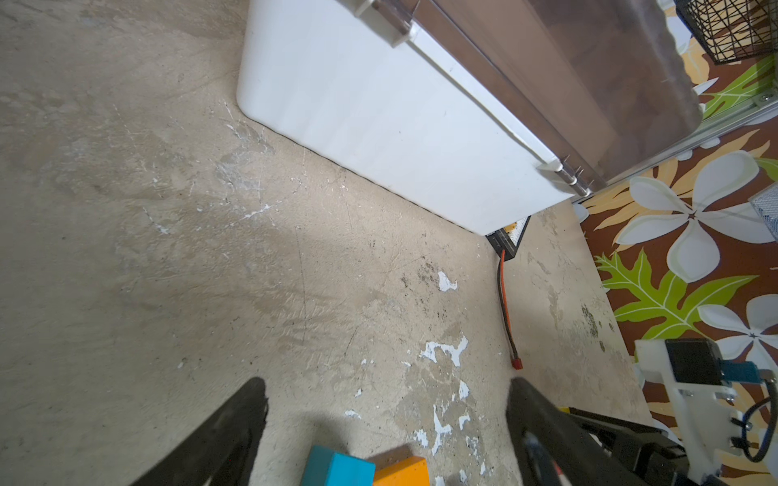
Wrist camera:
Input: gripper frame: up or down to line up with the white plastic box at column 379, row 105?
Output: Up
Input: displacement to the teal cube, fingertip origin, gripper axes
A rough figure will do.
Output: Left: 3 centimeters; down: 8 centimeters; forward: 2 centimeters
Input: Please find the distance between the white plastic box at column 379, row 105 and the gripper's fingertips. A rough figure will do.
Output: 18 centimeters
